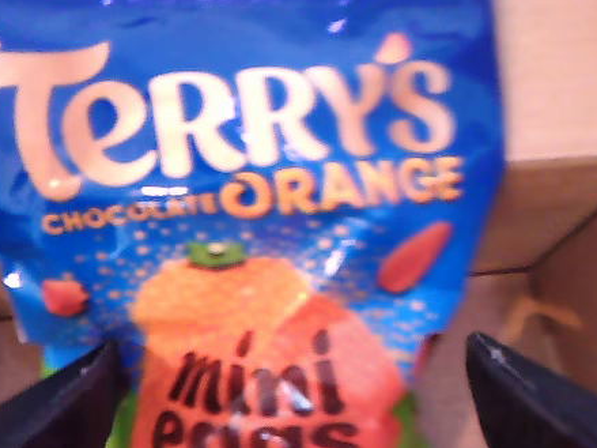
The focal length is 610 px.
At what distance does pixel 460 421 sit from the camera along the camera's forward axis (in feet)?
0.533

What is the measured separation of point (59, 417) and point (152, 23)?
0.220ft

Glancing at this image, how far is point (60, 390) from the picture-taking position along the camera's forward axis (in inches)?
4.06

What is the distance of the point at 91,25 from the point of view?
0.334ft

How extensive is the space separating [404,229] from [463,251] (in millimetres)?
14

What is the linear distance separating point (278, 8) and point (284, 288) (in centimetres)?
4.8

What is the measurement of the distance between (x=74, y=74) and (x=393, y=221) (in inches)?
2.31

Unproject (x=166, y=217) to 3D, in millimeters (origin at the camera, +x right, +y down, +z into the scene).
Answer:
(-22, -1, 100)

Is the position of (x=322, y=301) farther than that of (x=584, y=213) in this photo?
No

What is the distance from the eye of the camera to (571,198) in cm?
14.2

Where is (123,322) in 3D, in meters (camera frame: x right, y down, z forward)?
(-0.030, 0.017, 0.105)

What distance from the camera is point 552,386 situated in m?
0.107

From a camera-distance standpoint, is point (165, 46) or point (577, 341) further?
point (577, 341)

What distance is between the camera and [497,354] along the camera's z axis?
0.394ft

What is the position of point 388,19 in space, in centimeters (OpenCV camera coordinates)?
(1.6, -3.6, 10.9)

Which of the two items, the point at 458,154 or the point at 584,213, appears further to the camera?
the point at 584,213

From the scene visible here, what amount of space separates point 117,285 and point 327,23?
5.7 cm

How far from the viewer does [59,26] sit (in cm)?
10.1

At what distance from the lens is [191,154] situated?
9.9cm

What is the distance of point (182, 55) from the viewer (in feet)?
0.336

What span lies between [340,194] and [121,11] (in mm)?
48
